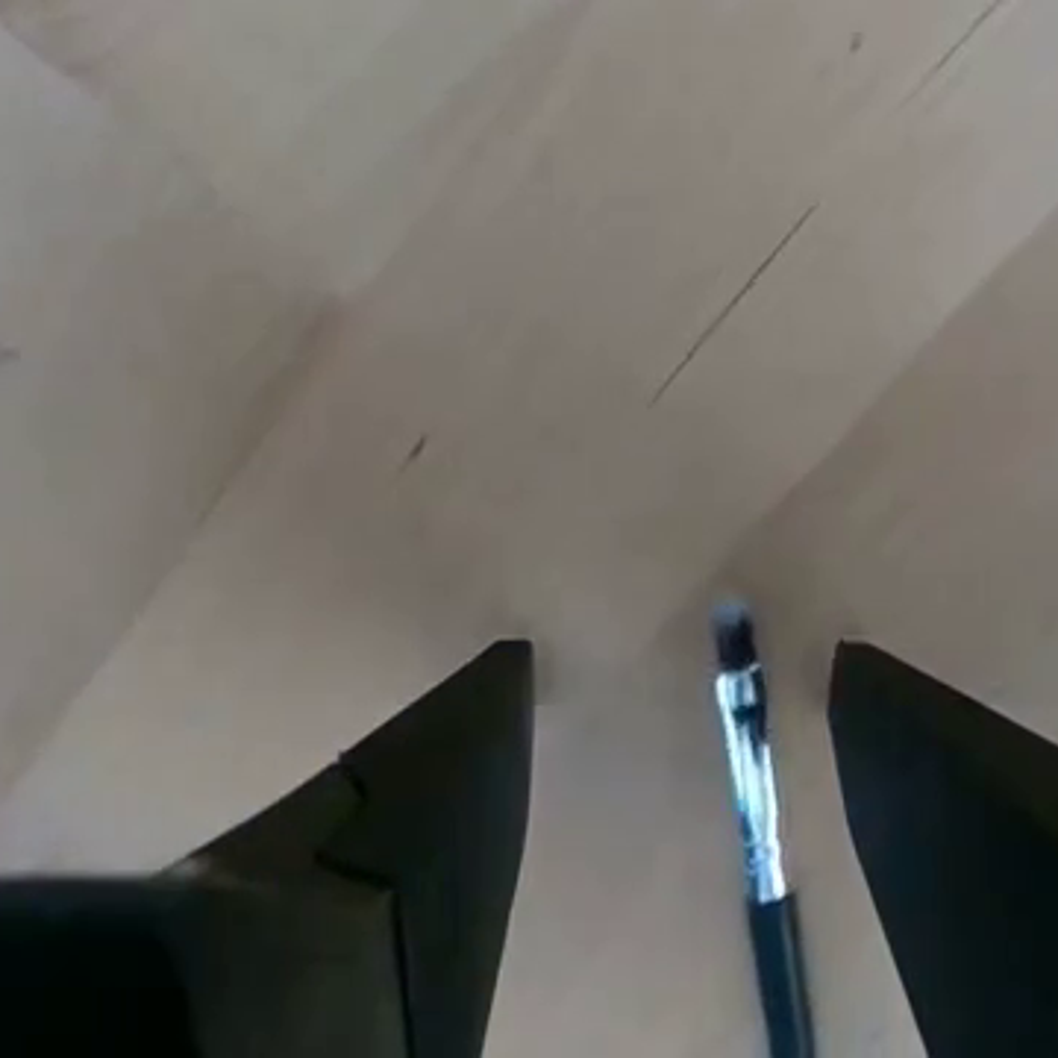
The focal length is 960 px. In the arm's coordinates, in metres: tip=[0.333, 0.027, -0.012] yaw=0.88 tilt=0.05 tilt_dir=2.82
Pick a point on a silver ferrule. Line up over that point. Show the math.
Silver ferrule: pixel (753, 794)
Spot straight below the gripper: (695, 680)
Gap right in the picture ~ 0.008 m
Gap up in the picture ~ -0.016 m
Picture right, in the arm's axes = (cos(yaw), sin(yaw)) = (cos(0.88), sin(0.88)) = (0.637, 0.771)
Picture up, in the arm's axes = (-sin(yaw), cos(yaw)) = (-0.771, 0.637)
Move = gap right * picture right + gap up * picture up = 0.008 * (0.637, 0.771) + (-0.016) * (-0.771, 0.637) = (0.017, -0.004) m
Target = tip + move = (0.333, 0.027) + (0.017, -0.004) = (0.350, 0.023) m
Distance to move = sqrt(0.017**2 + (-0.004)**2) = 0.017 m
Lined up before the move (within 0.02 m)? 0.017 < 0.02, so yes
